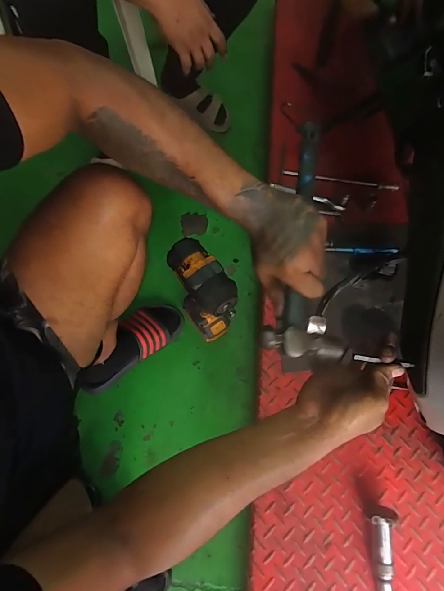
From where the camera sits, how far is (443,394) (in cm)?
33.0

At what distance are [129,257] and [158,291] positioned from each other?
0.36 m

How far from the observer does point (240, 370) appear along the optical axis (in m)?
0.77

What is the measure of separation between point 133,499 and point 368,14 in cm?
89.9

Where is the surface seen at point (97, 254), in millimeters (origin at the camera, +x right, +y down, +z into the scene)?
(-171, -56, 433)

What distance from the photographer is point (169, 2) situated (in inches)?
21.09

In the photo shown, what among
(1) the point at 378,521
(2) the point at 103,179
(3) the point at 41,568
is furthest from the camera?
(1) the point at 378,521

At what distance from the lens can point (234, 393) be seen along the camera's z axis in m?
0.75

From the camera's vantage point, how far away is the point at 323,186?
796mm

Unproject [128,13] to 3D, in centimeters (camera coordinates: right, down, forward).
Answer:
(-27.1, -81.9, 92.0)

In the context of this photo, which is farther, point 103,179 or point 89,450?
point 89,450

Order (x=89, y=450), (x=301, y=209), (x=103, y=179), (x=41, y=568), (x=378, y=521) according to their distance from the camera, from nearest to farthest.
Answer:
(x=41, y=568) → (x=301, y=209) → (x=103, y=179) → (x=378, y=521) → (x=89, y=450)

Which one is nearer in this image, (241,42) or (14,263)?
(14,263)

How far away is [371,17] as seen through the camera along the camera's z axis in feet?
2.02

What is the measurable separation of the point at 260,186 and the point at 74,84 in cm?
20.2

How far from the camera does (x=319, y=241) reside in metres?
0.35

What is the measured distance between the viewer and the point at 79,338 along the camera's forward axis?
48.5 centimetres

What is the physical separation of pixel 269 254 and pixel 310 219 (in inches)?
2.36

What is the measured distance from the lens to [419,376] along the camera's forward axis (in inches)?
13.90

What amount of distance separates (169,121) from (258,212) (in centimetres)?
13.2

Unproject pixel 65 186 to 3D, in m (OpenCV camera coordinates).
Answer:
(-0.203, -0.141, 0.409)

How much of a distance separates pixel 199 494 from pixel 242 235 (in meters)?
0.68

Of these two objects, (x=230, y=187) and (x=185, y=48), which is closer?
(x=230, y=187)
